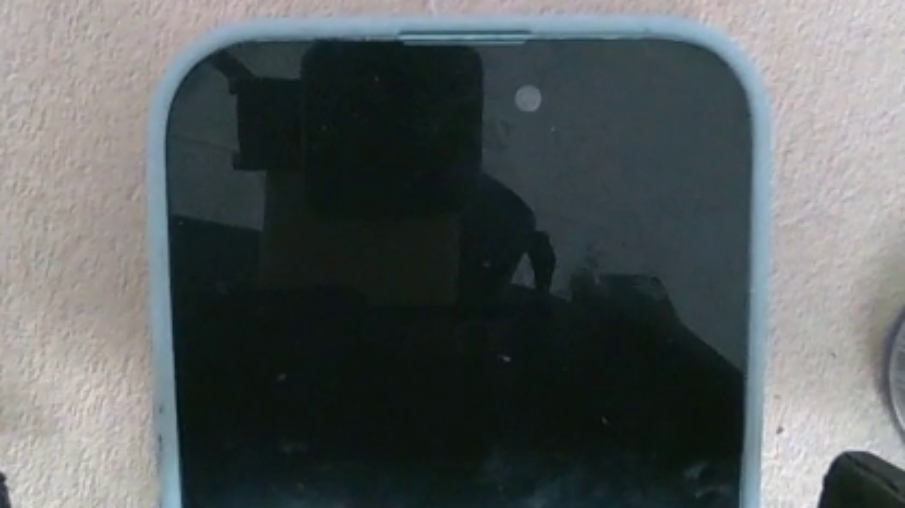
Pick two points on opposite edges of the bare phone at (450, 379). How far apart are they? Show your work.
Physical span ~ 7.4 cm
Edge pixels: (159, 381), (757, 377)
Span in the image = sqrt((757 - 159)**2 + (381 - 377)**2) = 598 px
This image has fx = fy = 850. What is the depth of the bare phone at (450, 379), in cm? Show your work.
Depth = focal length * physical span / span in the image = 850 * 7.4 / 598 = 10.5 cm
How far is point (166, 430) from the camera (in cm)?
10.4
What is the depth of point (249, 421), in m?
0.104
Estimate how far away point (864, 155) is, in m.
0.115
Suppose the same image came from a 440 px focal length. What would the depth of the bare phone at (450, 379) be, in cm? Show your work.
Depth = focal length * physical span / span in the image = 440 * 7.4 / 598 = 5.4 cm
